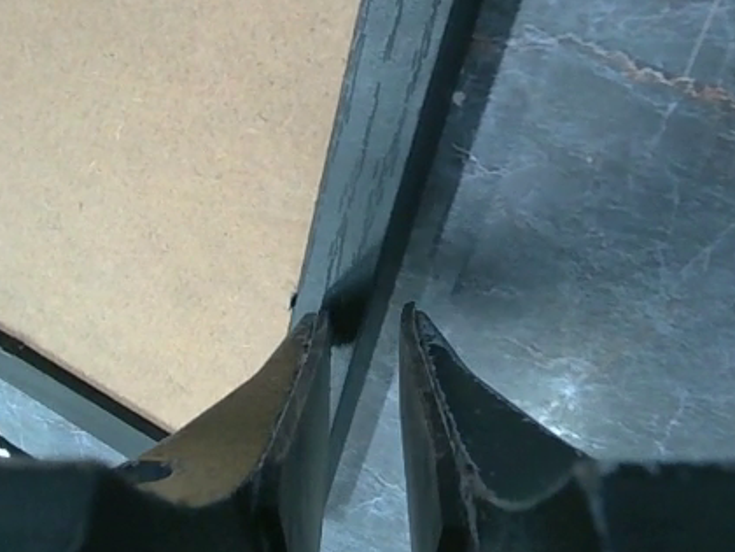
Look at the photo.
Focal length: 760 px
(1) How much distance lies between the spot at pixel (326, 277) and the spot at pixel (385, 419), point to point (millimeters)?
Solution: 45 mm.
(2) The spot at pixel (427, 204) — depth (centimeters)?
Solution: 14.5 cm.
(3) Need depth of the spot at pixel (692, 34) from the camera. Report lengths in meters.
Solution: 0.109 m.
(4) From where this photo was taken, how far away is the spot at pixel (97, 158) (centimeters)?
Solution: 16.4 cm.
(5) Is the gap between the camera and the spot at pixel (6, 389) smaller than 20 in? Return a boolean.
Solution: True
